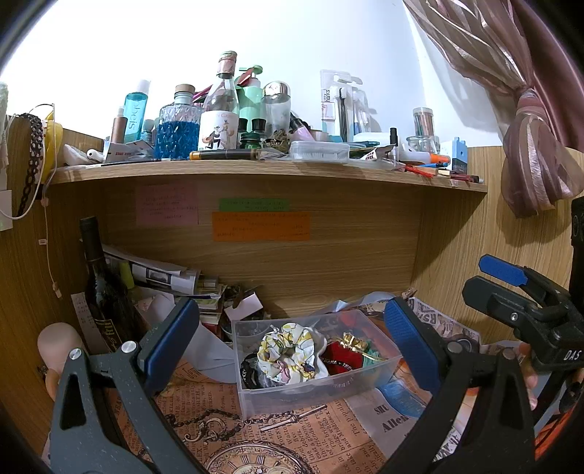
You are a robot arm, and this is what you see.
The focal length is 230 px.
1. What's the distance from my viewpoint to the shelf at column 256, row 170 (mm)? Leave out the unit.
230
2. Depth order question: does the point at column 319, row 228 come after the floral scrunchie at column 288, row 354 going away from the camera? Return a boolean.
True
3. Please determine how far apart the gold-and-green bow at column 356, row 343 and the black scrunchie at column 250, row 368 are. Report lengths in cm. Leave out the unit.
16.7
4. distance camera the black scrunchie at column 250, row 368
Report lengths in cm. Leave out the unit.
28.7
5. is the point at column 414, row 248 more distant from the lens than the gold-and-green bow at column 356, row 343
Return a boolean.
True
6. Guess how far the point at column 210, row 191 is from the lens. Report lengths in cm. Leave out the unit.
42.7
